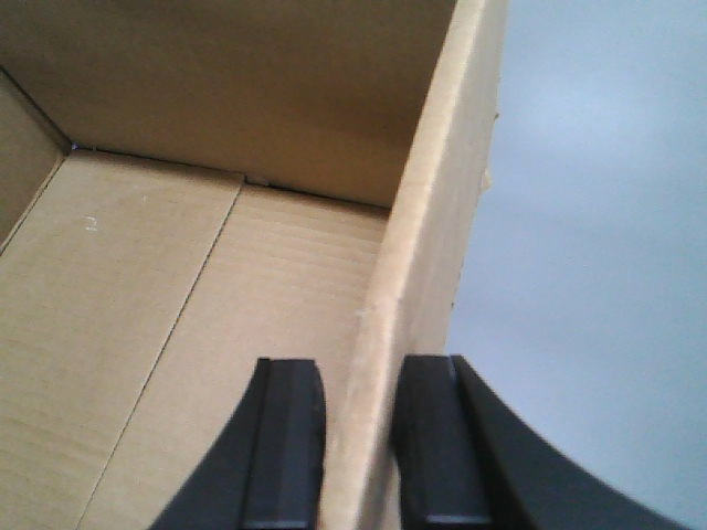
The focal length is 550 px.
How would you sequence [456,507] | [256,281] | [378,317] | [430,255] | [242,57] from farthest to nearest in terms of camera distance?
[256,281]
[242,57]
[430,255]
[378,317]
[456,507]

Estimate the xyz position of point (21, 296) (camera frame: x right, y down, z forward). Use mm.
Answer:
(-209, 31, 347)

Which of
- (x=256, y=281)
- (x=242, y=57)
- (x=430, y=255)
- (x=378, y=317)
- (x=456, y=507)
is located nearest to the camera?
(x=456, y=507)

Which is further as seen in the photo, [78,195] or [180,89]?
[78,195]

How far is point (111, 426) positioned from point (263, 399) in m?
0.245

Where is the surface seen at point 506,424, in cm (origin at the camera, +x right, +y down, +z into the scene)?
(2.3, 2.7, 8.2)

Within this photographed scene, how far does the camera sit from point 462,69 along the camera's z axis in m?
0.131

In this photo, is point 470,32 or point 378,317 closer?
point 378,317

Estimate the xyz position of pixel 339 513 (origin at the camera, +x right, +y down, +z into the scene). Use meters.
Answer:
(-0.002, 0.039, 0.079)

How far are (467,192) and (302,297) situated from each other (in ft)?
0.467

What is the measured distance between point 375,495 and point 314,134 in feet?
0.771

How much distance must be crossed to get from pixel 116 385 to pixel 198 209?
120 millimetres

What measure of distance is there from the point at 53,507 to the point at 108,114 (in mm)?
232

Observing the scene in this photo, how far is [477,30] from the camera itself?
0.462 feet

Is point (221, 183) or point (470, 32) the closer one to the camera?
point (470, 32)

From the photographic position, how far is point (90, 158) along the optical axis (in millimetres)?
394

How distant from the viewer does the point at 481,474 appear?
0.080 meters

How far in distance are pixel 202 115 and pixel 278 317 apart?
0.125m

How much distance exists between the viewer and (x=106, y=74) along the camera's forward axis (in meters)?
0.319

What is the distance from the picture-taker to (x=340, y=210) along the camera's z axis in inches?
13.67

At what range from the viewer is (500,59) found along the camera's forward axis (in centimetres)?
25.0

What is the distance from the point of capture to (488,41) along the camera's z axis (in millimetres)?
169

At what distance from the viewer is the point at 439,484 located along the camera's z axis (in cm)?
7.8
